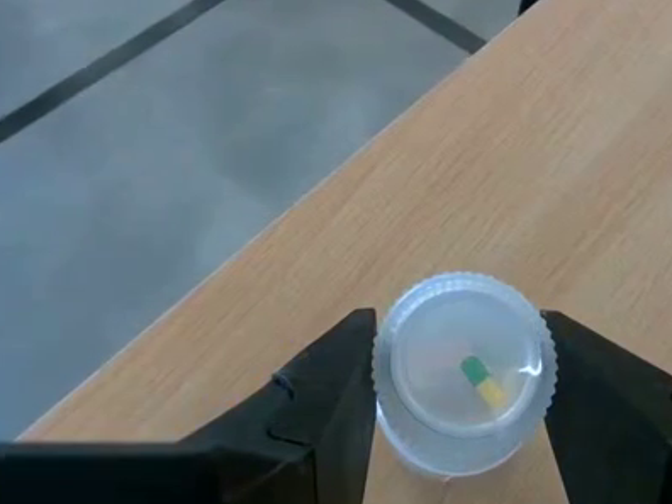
(1) How much distance separates the camera from the spot at pixel (0,243)? A rough figure will do. Tell me briefly.
Solution: About 129 centimetres from the camera.
(2) What distance is the spot at pixel (535,61) from the camera at? A rough figure will do. Tell me briefly.
Solution: The spot at pixel (535,61) sits about 21 centimetres away.
(3) distance from camera to the spot at pixel (470,138)? A rough figure will do. Tell me briefly.
Solution: 20 centimetres.
(4) Now determine: the spot at pixel (299,7) or the spot at pixel (469,163), which is farther from the camera? Tell me briefly.
Solution: The spot at pixel (299,7) is farther.
